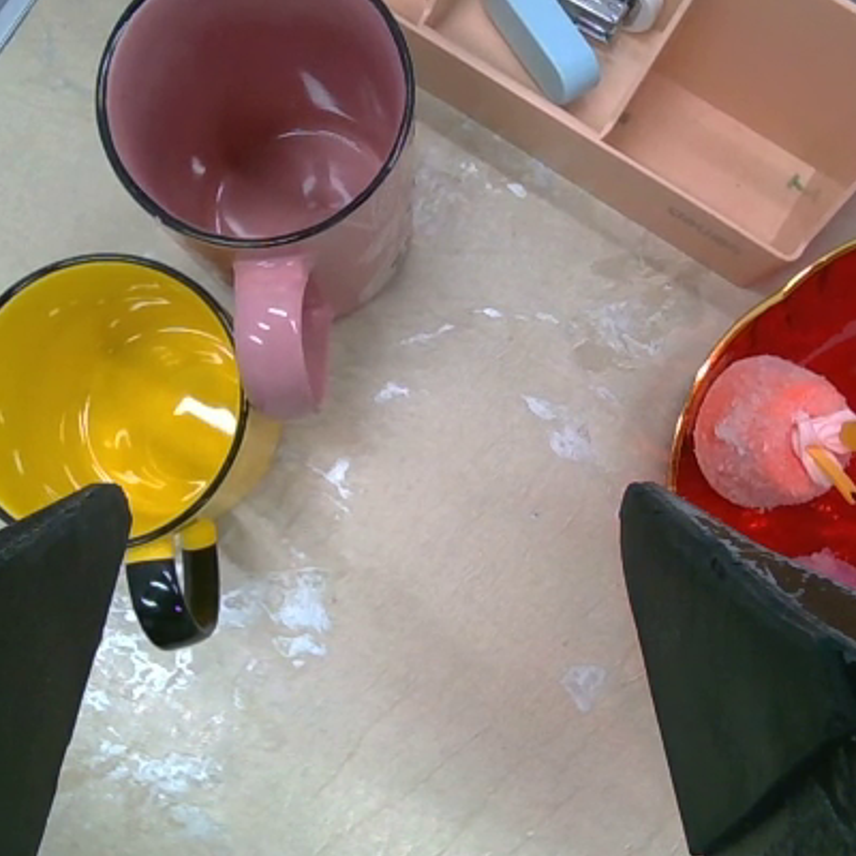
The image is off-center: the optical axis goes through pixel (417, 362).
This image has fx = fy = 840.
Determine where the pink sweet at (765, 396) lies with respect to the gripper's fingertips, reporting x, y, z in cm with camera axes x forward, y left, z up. [14.5, -13.1, 1.3]
